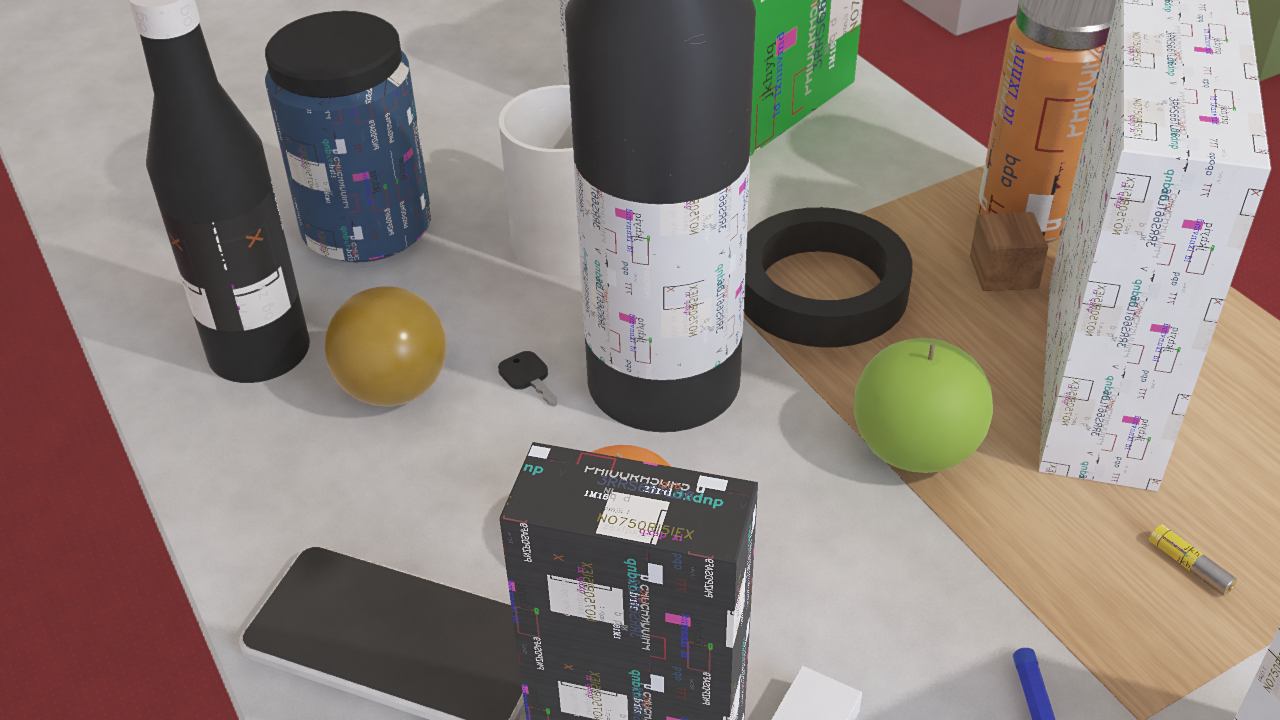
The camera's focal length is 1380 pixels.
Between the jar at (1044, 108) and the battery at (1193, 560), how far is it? 0.279 m
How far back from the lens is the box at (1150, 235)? 0.620 m
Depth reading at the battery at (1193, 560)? 0.677 m
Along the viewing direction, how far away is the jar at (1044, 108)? 0.806 m
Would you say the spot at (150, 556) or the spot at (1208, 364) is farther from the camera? the spot at (150, 556)
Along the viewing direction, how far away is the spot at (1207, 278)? 0.628 m
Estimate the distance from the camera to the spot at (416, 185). 0.864 m
